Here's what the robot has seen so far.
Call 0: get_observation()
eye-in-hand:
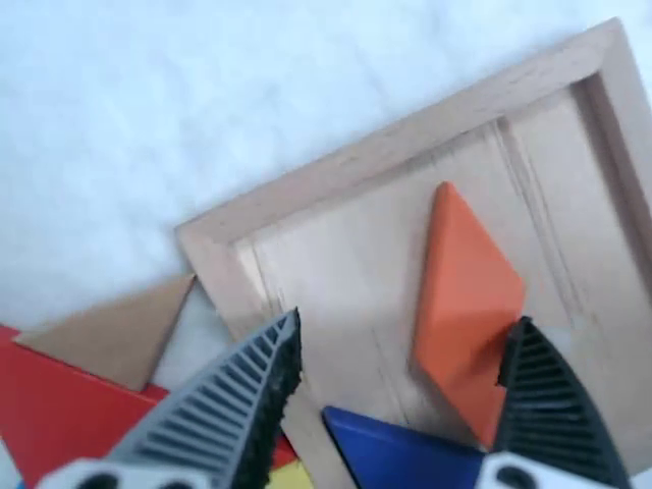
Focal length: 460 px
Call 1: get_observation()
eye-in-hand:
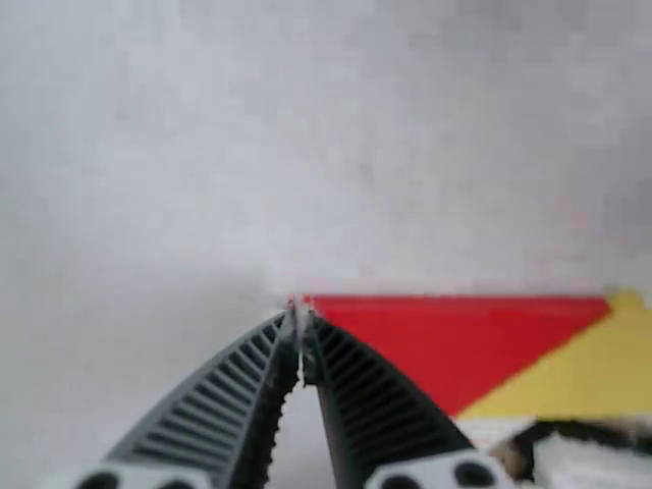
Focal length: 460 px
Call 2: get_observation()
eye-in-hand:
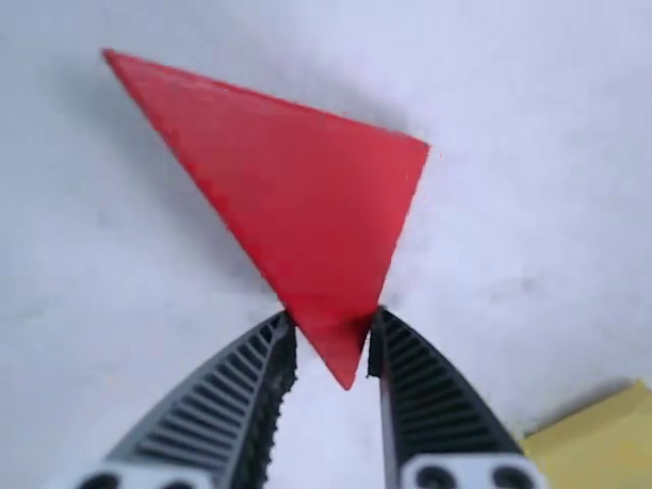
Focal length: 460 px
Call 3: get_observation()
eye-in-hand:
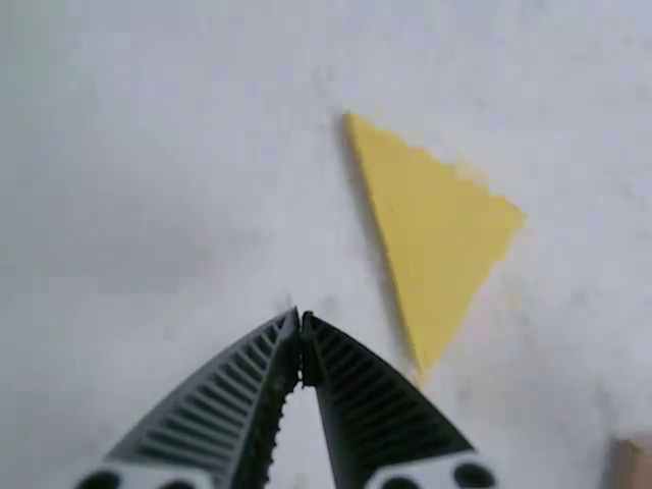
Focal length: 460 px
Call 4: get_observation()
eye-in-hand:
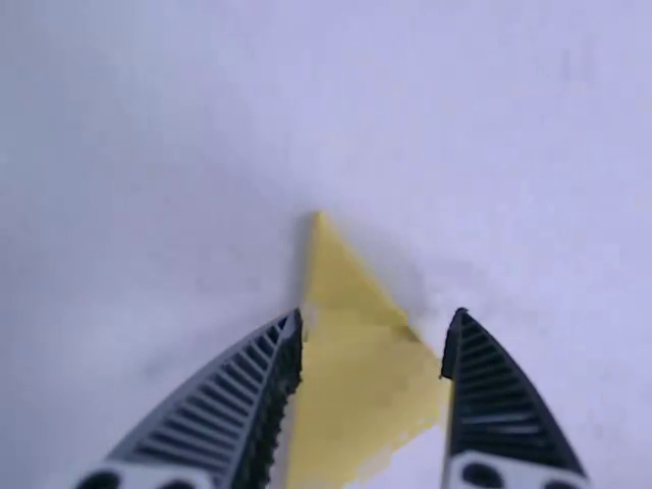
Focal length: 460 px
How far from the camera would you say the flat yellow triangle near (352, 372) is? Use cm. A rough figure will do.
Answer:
It's roughly 15 cm from the lens.
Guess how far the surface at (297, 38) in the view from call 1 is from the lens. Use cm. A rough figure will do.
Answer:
The depth is 11 cm.
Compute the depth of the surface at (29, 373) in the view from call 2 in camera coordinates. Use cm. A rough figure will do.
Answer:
Its depth is about 15 cm.
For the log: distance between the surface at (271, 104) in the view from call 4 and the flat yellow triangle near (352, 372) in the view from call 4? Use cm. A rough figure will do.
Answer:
Best guess: 9 cm.
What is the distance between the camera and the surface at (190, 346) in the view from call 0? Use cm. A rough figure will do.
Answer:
13 cm or so.
